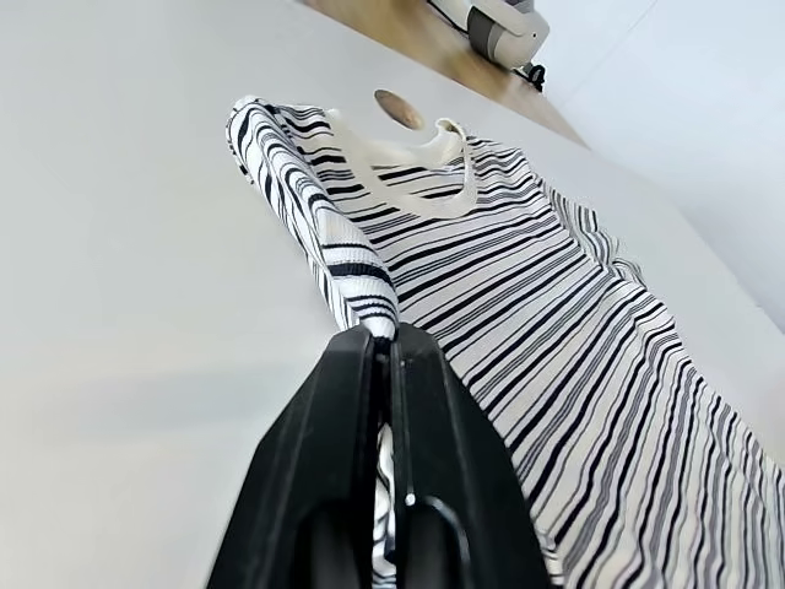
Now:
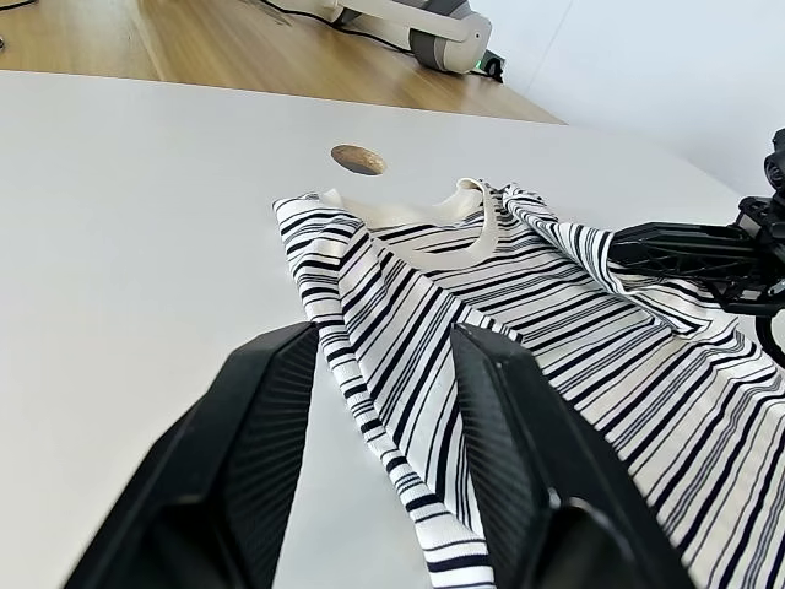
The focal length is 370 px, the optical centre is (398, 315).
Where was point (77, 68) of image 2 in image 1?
out of view
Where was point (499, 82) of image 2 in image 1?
[539, 91]
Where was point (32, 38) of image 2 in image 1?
out of view
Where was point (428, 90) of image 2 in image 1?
[473, 71]
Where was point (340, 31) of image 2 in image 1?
out of view
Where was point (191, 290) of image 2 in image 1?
[215, 171]
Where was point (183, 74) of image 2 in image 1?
out of view
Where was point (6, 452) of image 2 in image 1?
out of view
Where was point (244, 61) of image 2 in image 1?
out of view
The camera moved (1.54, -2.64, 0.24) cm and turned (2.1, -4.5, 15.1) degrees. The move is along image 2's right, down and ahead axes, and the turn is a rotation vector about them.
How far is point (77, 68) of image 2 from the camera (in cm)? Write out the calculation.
Match in image 1: out of view, so can't triangulate
Depth ≈ 30.2 cm
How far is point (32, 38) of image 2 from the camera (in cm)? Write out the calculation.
Match in image 1: out of view, so can't triangulate
Depth ≈ 31.2 cm
